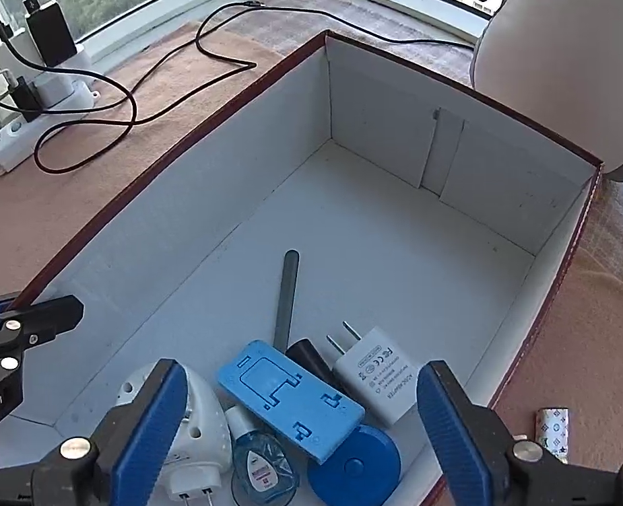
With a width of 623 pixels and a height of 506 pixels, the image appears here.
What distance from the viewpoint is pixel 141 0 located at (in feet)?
1.442

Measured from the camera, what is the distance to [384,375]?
0.695 ft

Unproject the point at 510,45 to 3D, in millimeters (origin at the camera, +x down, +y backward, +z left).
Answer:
(-163, -270, -157)

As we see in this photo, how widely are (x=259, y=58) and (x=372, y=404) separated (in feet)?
1.157

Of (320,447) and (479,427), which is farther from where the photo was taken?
(320,447)

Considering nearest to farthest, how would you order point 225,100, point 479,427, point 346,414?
point 479,427 < point 346,414 < point 225,100

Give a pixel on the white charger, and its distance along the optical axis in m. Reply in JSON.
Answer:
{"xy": [374, 374], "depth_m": 0.212}

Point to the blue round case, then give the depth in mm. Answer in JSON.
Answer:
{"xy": [353, 470], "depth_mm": 196}

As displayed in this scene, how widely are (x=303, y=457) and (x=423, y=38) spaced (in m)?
0.431

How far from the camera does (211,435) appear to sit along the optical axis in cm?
17.9

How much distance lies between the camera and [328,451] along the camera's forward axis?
0.191 m

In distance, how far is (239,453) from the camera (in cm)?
19.7

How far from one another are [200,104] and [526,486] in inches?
15.15

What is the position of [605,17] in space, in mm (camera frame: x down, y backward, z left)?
(-162, -198, -204)

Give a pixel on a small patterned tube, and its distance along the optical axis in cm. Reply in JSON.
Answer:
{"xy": [553, 426], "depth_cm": 20.0}

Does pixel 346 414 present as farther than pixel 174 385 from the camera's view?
Yes

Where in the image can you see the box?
(553, 256)

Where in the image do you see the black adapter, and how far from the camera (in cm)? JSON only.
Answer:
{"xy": [306, 352], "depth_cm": 22.8}

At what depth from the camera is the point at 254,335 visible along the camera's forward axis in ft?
0.822

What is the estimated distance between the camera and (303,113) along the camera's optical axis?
0.275 metres

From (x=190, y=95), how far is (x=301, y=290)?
23.6 cm

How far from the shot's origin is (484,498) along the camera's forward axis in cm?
6.2
